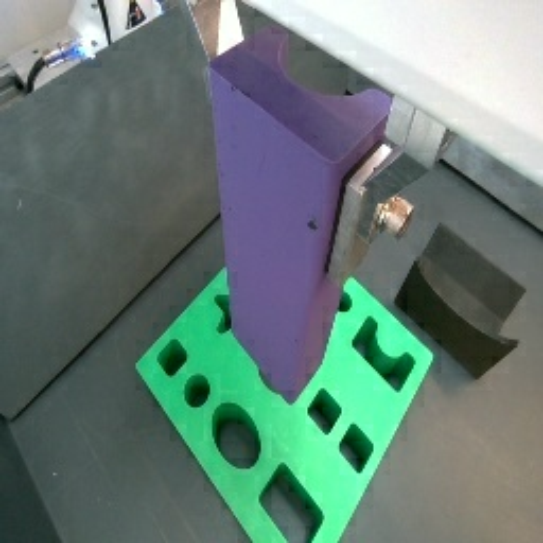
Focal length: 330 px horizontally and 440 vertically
is the point at [344, 429] more distant from the lens than the point at [128, 234]
True or false? False
Is the point at [382, 162] located more distant from the camera compared to the point at [321, 374]? True or false? False
Work out how far the point at [391, 75] is from the camera's viewpoint. Answer in a sentence. I'd estimate 7.2 cm.
Less than 20 cm from the camera: is that where the point at [88, 404] is? True or false? False
